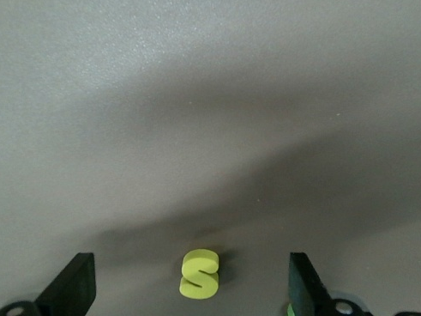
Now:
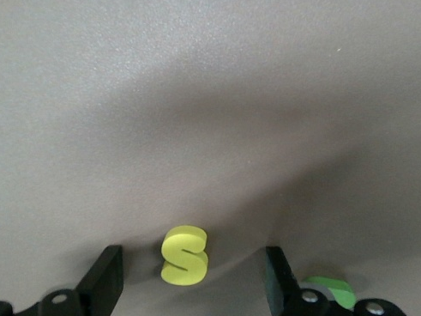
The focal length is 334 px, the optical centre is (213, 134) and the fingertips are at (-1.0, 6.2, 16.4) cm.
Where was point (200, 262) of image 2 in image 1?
[212, 281]
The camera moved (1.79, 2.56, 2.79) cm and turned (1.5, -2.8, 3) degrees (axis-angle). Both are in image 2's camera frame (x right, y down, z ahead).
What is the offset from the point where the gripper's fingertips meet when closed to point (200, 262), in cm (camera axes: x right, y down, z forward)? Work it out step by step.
Same point in image 1: (212, 281)
Lens distortion: small
With the camera's turn undone = (212, 281) rotated by (-1.5, 2.8, -3) degrees = (236, 291)
Shift in x = 236 − 200 = 36 px
Pixels from centre = 236 − 213 = 23 px
Depth = (focal length × move right − pixels from centre × move ahead) / shift = (334 × 1.79 − 23 × 2.79) / 36 = (597.86 − 64.17) / 36 = 533.69 / 36 = 14.8 cm
Right of the camera = (x − centre x) × depth / focal length = (200 − 213) × 14.8 / 334 = -0.6 cm
Down from the camera = (y − centre y) × depth / focal length = (262 − 134) × 14.8 / 334 = 5.7 cm
From the fingertips = (right, down, depth) − fingertips = (-0.6, 5.7, 14.8) − (-1.0, 6.2, 16.4) = (0.4, -0.5, -1.6) cm
Between the fingers? yes
